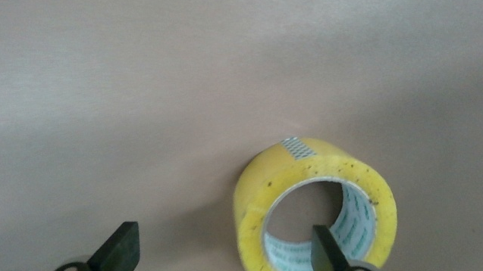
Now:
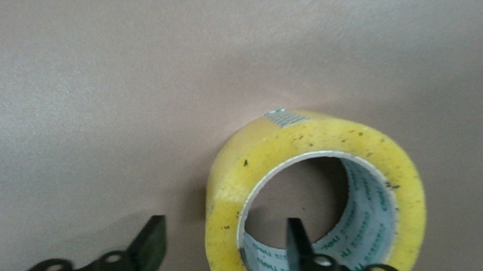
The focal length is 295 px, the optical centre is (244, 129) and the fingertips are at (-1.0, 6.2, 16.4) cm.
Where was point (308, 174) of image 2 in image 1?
[313, 189]
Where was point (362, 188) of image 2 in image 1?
[352, 201]
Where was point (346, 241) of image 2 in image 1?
[339, 239]
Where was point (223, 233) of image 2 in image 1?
[250, 232]
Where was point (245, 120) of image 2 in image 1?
[265, 145]
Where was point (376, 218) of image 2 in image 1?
[361, 224]
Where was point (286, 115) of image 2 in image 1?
[299, 146]
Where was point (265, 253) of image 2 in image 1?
[276, 246]
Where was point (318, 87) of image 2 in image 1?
[323, 121]
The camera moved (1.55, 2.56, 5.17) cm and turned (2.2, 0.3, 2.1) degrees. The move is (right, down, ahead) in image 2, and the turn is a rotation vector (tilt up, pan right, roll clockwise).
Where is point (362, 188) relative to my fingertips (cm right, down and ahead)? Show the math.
Same point in image 1: (352, 201)
Lens distortion: small
Corrected for the turn = (352, 201) rotated by (-2.2, -0.3, -2.1) degrees = (354, 209)
Disparity in y = 209 - 188 = 21 px
Pixels from centre = 209 - 129 = 80 px
Depth = (focal length × move down - pixels from centre × move ahead) / disparity = (295 × 2.56 - 80 × 5.17) / 21 = (755.2 - 413.6) / 21 = 341.6 / 21 = 16.3 cm
Right of the camera = (x - centre x) × depth / focal length = (362 - 244) × 16.3 / 295 = 6.5 cm
Down from the camera = (y - centre y) × depth / focal length = (188 - 129) × 16.3 / 295 = 3.3 cm
From the fingertips = (right, down, depth) - fingertips = (6.5, 3.3, 16.3) - (-1.0, 6.2, 16.4) = (7.5, -2.9, -0.1) cm
Between the fingers? no
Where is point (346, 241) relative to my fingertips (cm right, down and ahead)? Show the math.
Same point in image 1: (339, 239)
Lens distortion: small
Corrected for the turn = (339, 239) rotated by (-2.2, -0.3, -2.1) degrees = (343, 248)
Disparity in y = 248 - 241 = 7 px, too small to triangulate
Depth ≈ 17.5 cm
Right of the camera = (x - centre x) × depth / focal length = (346 - 244) × 17.5 / 295 = 6.1 cm
Down from the camera = (y - centre y) × depth / focal length = (241 - 129) × 17.5 / 295 = 6.6 cm
From the fingertips = (right, down, depth) - fingertips = (6.1, 6.6, 17.5) - (-1.0, 6.2, 16.4) = (7.1, 0.4, 1.1) cm
Between the fingers? no
